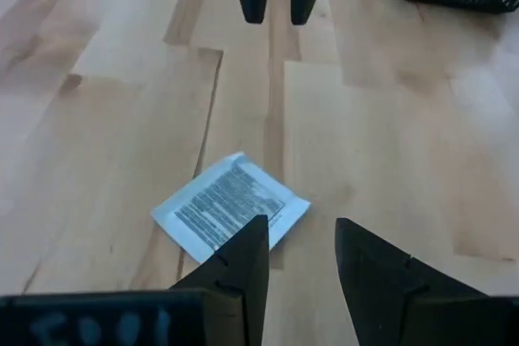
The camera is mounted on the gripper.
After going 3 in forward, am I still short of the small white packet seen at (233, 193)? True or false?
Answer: False
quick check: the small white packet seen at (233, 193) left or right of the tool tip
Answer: Left
